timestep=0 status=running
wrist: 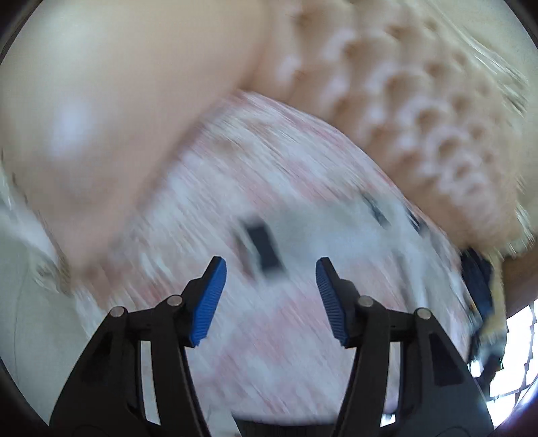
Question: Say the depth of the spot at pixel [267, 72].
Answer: approx. 39.9 centimetres

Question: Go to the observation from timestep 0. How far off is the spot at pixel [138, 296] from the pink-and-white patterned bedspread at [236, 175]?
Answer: approx. 17.0 centimetres

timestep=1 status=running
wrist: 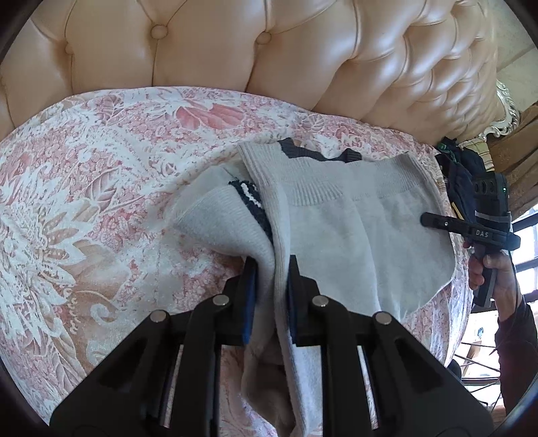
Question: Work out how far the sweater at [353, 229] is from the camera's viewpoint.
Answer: approx. 16.7 centimetres

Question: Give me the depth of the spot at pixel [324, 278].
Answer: approx. 14.3 centimetres

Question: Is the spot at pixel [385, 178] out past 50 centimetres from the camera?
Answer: no

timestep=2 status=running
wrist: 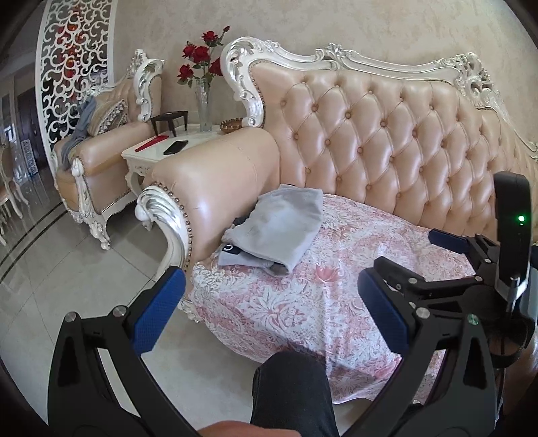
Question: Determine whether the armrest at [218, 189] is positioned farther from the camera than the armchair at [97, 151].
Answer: no

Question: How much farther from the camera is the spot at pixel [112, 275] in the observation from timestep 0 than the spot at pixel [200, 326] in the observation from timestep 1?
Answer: 8.0 centimetres

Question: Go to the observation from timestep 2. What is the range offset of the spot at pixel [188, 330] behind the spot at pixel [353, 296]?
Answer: approx. 35.0 centimetres

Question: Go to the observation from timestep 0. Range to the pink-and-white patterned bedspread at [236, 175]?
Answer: approx. 24.1 centimetres

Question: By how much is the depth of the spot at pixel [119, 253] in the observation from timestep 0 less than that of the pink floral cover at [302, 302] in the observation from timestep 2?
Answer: 23.4 centimetres

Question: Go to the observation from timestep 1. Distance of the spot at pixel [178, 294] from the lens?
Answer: approx. 12.4 centimetres

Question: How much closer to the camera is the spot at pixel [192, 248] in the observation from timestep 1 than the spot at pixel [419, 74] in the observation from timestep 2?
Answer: 43.5 centimetres

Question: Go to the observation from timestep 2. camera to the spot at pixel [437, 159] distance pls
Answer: approx. 56.3 centimetres

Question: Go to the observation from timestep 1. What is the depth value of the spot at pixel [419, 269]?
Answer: approx. 19.9 centimetres

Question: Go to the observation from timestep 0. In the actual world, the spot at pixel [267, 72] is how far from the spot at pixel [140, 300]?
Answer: approx. 48.9 centimetres

